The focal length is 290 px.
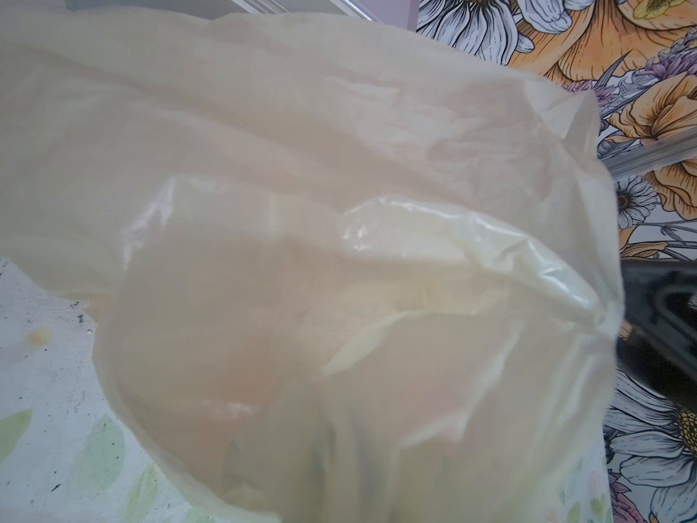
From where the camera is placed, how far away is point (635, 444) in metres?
0.599

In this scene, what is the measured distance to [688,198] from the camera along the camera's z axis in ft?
1.982

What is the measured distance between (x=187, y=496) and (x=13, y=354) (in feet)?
0.510

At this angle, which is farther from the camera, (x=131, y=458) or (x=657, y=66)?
(x=657, y=66)

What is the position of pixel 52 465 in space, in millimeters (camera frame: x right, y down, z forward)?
(-204, 131, 202)

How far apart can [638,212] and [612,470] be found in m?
0.514

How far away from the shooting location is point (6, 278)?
20.3cm

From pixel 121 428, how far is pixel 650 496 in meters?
0.858

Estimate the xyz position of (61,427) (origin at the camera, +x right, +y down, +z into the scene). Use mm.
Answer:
(-203, 110, 207)

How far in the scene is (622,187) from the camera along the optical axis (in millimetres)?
702

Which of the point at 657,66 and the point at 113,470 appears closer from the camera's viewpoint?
the point at 113,470

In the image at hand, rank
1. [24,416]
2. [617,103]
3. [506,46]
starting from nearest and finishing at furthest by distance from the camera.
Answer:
[24,416], [506,46], [617,103]

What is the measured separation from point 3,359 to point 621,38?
31.84 inches

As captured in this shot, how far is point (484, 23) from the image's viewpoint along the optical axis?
456 mm

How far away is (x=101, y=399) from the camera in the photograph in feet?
0.721

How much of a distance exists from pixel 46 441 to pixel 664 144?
40.99 inches

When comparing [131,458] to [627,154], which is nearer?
[131,458]

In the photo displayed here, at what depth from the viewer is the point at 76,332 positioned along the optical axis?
21.8 centimetres

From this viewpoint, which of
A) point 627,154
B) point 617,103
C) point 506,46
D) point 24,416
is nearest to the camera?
point 24,416

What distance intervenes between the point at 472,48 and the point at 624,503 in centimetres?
84.7

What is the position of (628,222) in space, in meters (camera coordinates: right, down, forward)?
(0.637, -0.083, 0.678)

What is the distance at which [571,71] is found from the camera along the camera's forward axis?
1.680ft

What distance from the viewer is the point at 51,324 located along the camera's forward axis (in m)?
0.211
